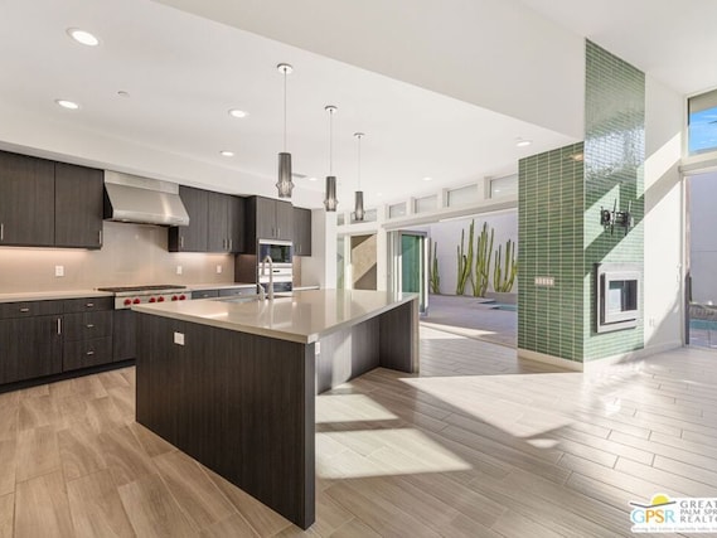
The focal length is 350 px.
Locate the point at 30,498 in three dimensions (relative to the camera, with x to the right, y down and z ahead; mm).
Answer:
(-1650, 1153, 1694)

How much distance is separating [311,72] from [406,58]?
700 mm

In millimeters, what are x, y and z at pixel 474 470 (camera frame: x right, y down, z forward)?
(651, 1144, 2040)

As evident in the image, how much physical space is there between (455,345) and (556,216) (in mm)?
2144

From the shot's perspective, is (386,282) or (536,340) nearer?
(536,340)

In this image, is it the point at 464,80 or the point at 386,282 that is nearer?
the point at 464,80

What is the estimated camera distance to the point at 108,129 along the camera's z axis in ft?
11.9

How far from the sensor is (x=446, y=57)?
2828 millimetres

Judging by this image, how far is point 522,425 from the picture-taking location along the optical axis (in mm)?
2644

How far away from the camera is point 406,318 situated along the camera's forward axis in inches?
156

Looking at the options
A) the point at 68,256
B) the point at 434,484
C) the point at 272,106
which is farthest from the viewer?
the point at 68,256

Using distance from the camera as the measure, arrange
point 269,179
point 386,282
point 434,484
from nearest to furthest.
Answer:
point 434,484
point 269,179
point 386,282

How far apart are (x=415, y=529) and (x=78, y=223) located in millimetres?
4409

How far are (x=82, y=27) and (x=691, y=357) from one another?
22.9 ft

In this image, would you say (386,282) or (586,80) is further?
(386,282)

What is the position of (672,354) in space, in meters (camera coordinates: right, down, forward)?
(4.09, 1.12, 4.84)

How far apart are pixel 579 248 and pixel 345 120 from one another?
2.91 metres

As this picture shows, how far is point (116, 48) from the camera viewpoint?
2306 mm

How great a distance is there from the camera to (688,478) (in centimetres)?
203

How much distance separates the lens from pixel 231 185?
515 cm

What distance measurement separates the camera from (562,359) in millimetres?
4187

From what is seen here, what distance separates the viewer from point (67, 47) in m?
2.27

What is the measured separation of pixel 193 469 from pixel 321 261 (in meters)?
5.05
